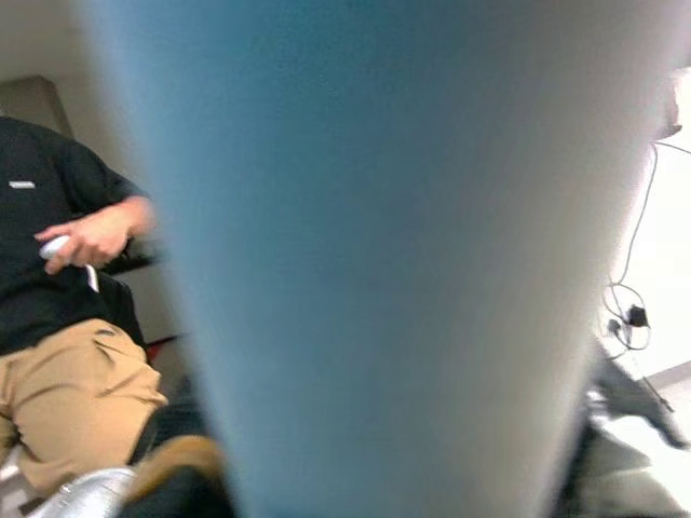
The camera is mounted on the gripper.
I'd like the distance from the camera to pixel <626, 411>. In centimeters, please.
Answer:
7.1 centimeters
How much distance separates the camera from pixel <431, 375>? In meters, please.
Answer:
0.054 meters
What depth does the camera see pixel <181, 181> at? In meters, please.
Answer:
0.052 meters
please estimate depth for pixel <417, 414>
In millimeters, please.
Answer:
57 millimeters
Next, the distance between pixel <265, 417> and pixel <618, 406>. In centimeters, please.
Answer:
5.8 centimeters
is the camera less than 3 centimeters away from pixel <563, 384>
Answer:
No
